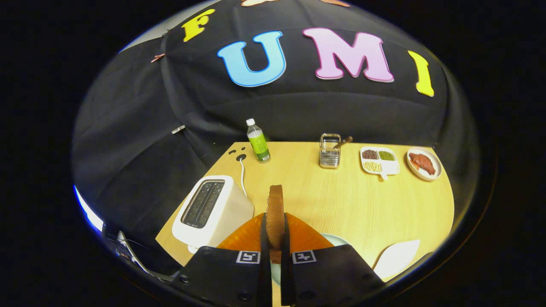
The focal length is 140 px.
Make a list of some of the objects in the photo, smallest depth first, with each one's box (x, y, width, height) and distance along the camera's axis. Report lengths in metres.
white toaster: [172, 175, 82, 78]; 0.255 m
white divided plate: [360, 147, 40, 28]; 0.399 m
clear glass container: [319, 133, 22, 35]; 0.494 m
green label bottle: [247, 119, 23, 43]; 0.548 m

